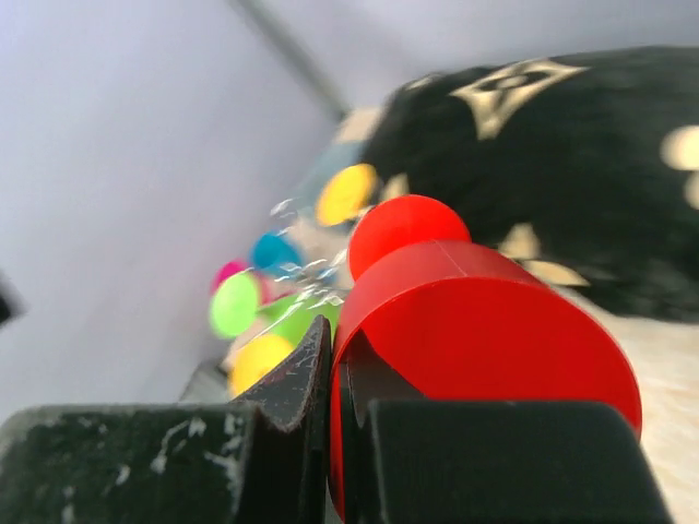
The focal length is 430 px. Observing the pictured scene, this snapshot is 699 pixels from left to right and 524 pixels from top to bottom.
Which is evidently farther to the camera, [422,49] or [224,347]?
[224,347]

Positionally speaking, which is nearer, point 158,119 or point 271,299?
point 271,299

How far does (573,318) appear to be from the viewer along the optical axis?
128mm

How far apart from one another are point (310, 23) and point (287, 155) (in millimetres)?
293

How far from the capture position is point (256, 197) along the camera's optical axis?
3.298ft

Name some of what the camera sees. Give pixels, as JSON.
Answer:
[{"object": "red wine glass", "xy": [481, 328]}]

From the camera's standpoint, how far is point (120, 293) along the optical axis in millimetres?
832

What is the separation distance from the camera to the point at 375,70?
36.92 inches

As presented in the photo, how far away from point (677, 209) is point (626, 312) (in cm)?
15.1

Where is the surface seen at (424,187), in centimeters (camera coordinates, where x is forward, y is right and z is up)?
(62.4, 10.9, 11.4)

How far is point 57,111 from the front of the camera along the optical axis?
2.284 feet

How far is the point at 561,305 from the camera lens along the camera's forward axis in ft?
0.428

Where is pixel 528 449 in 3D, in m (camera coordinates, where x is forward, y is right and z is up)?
(0.032, 0.014, -0.014)

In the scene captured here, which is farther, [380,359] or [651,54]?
[651,54]

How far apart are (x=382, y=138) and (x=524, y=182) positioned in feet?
0.839

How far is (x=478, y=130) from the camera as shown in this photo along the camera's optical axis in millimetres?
565

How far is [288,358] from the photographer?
10.3cm

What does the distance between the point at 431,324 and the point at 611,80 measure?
18.73 inches
